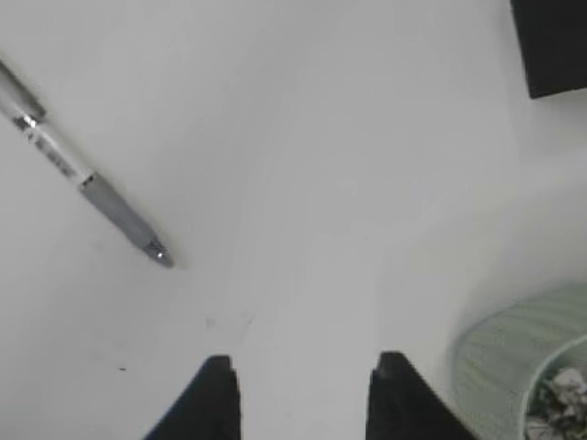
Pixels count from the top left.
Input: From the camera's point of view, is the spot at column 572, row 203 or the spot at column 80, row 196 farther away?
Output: The spot at column 572, row 203, it's more distant.
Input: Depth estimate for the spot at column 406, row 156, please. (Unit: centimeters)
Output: 35.7 centimetres, roughly.
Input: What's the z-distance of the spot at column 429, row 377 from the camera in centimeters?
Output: Maybe 36.3 centimetres.
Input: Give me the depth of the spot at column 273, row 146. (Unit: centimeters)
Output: It's 34.2 centimetres away.
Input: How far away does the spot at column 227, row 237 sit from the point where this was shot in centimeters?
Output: Around 33.9 centimetres.
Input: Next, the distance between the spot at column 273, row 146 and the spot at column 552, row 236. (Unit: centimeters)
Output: About 16.2 centimetres apart.
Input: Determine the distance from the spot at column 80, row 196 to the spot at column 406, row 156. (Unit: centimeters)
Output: About 16.3 centimetres apart.
